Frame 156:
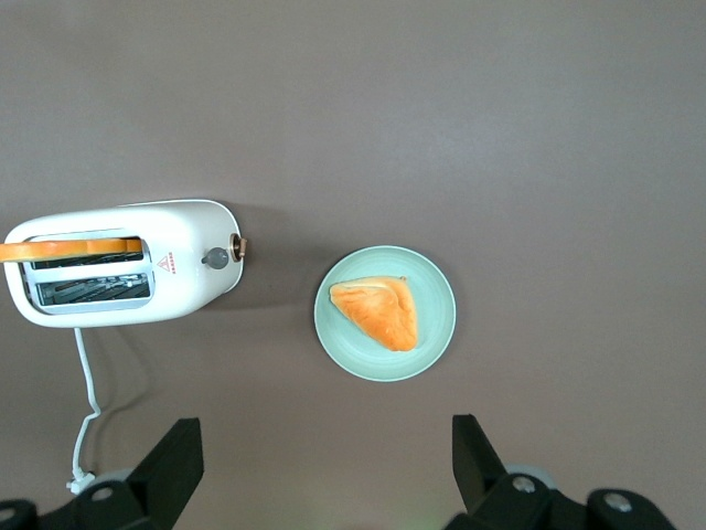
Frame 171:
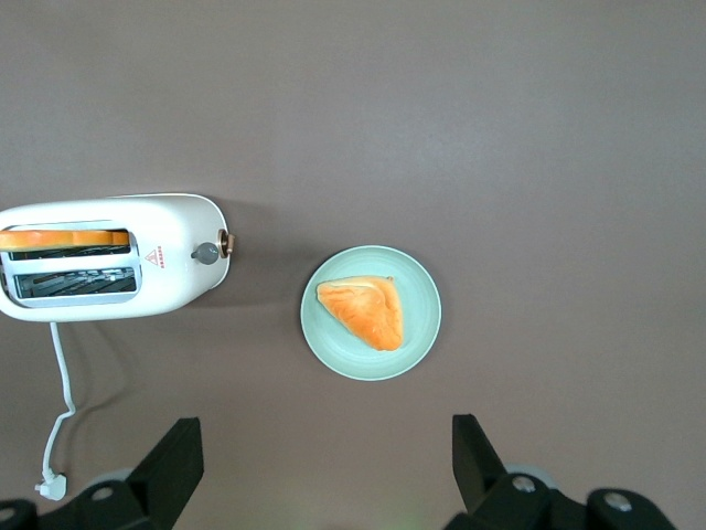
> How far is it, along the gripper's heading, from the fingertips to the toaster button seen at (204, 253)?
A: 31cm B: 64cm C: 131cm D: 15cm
A
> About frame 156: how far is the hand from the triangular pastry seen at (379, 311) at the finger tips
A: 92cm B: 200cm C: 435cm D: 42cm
D
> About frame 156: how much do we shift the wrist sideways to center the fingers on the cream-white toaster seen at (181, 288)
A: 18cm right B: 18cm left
B
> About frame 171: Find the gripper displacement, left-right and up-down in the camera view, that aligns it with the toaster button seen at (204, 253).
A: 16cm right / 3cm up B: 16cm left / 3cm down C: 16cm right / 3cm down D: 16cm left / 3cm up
D
